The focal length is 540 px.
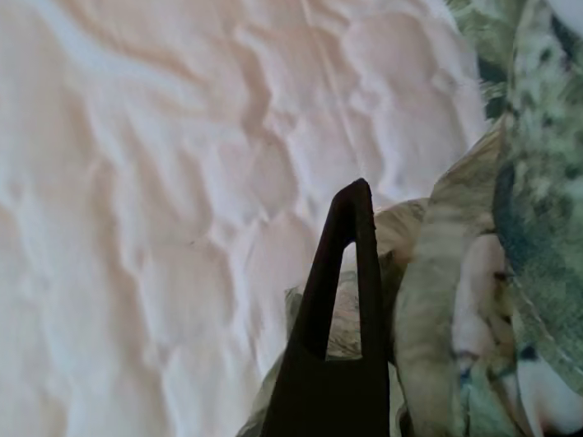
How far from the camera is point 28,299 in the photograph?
1.268 feet

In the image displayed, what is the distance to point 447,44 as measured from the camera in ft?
1.285

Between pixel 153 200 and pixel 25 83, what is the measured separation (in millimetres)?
122

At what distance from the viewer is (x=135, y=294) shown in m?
0.386

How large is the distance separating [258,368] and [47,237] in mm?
172

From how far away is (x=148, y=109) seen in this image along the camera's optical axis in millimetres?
396

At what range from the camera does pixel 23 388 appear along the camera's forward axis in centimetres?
37.9

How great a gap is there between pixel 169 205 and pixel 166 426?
153 millimetres

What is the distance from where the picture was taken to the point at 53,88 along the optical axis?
399 millimetres

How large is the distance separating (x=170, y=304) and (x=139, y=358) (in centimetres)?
4.2

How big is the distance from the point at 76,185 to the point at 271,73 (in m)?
0.159

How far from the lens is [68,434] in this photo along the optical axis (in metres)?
0.374

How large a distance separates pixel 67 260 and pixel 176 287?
7.6cm

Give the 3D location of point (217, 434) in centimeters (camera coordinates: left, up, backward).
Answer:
(4.9, -14.9, -37.2)

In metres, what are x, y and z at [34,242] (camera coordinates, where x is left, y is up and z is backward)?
(0.175, -0.017, -0.390)

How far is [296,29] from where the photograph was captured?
398mm

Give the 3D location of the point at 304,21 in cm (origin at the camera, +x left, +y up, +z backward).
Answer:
(-1.1, 14.6, -39.9)

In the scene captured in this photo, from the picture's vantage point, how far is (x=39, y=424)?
0.375 metres
